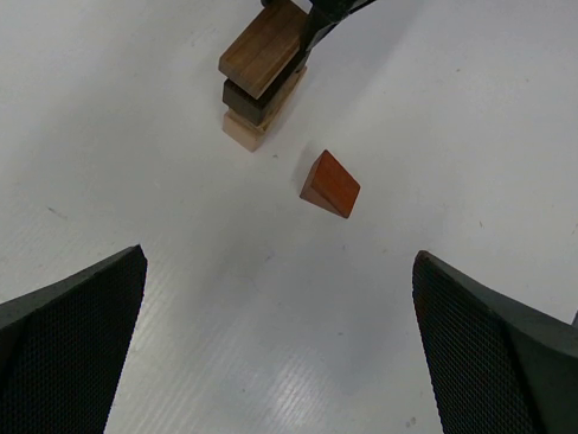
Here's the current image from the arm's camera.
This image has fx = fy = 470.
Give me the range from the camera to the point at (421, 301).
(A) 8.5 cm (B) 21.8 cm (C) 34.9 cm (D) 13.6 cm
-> (D) 13.6 cm
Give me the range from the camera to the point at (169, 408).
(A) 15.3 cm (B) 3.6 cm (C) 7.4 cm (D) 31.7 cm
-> (D) 31.7 cm
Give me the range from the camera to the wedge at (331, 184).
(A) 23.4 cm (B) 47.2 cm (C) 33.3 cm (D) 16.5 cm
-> (C) 33.3 cm
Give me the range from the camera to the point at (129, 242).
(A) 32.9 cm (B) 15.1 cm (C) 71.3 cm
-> (A) 32.9 cm
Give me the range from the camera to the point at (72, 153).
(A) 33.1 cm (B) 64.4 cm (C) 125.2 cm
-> (A) 33.1 cm
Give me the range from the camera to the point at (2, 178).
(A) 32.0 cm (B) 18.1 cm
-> (A) 32.0 cm
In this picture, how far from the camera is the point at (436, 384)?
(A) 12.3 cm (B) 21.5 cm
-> (A) 12.3 cm
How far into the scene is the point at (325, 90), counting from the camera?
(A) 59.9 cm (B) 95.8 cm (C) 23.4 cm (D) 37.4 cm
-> (D) 37.4 cm
